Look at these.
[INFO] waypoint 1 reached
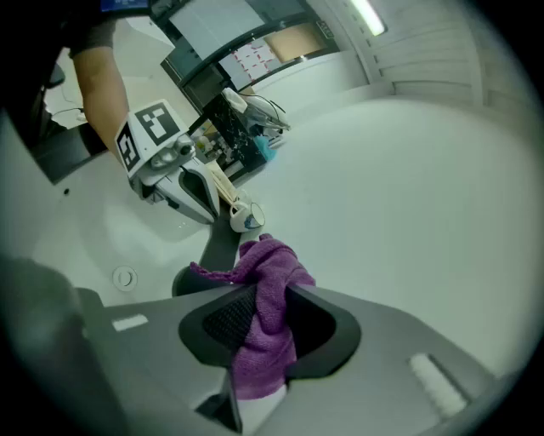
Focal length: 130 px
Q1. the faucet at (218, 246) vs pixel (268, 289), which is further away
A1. Of the faucet at (218, 246) and pixel (268, 289), the one sitting further away is the faucet at (218, 246).

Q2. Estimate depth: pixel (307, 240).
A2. The camera is separated from pixel (307, 240) by 28.4 centimeters.

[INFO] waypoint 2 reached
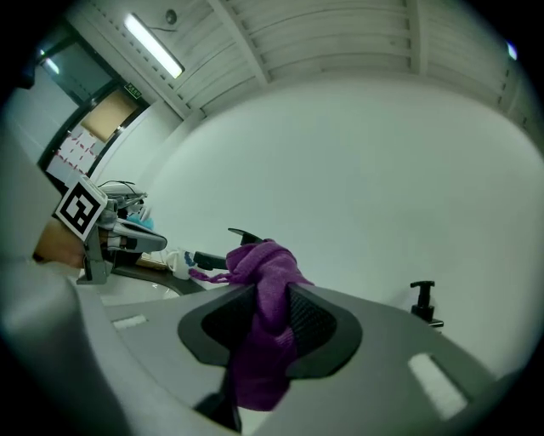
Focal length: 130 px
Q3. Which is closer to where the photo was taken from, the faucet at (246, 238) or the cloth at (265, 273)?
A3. Depth-wise, of the faucet at (246, 238) and the cloth at (265, 273), the nearer is the cloth.

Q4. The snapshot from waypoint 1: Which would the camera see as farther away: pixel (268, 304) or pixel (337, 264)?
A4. Of pixel (268, 304) and pixel (337, 264), the one sitting further away is pixel (337, 264).

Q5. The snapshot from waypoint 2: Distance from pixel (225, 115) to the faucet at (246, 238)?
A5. The Euclidean distance from the faucet at (246, 238) to pixel (225, 115) measures 156.7 centimeters.

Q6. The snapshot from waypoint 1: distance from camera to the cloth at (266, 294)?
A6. Measured from the camera, the cloth at (266, 294) is 9.4 centimeters away.

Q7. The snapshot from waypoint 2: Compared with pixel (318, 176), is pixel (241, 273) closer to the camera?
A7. yes

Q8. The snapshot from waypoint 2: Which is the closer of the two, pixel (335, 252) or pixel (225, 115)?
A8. Of pixel (335, 252) and pixel (225, 115), the shallower in depth is pixel (335, 252).

